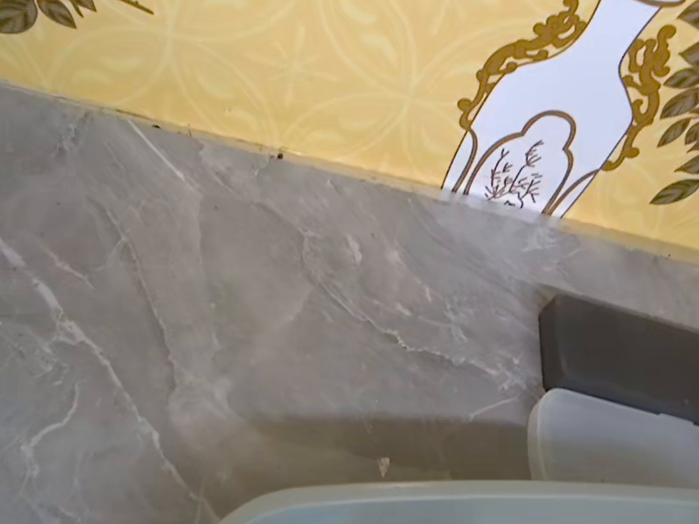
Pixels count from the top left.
Input: Check if the spot at x=271, y=275 is closer to camera than the storage box seen at x=453, y=512.
A) Yes B) No
Output: B) No
Input: From where the camera is, is the spot at x=277, y=13 the more distant one compared to the spot at x=619, y=504?
A) No B) Yes
Output: B) Yes
Input: Estimate the camera's range to the spot at x=647, y=127.
A) 48.9 centimeters B) 302.0 centimeters C) 89.7 centimeters D) 164.6 centimeters
Output: A) 48.9 centimeters
